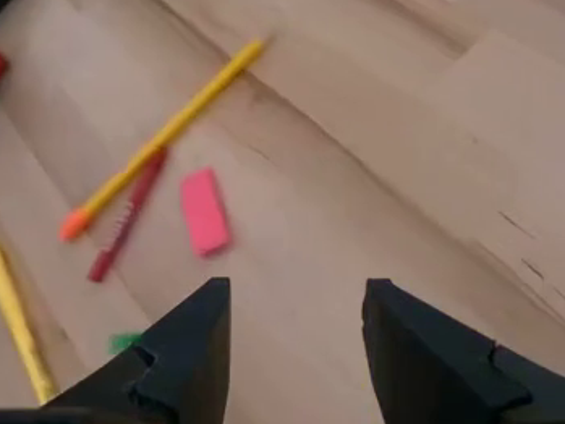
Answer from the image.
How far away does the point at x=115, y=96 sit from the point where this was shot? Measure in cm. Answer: It's roughly 34.4 cm from the lens.
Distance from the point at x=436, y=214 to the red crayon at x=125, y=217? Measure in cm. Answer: Best guess: 17.3 cm.
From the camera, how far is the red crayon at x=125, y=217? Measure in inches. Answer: Estimated at 12.0 in.
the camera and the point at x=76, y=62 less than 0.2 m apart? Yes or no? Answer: no
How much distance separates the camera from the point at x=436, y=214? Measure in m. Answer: It's about 0.246 m away.
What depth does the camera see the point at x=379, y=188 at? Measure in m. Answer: I'd say 0.259 m.
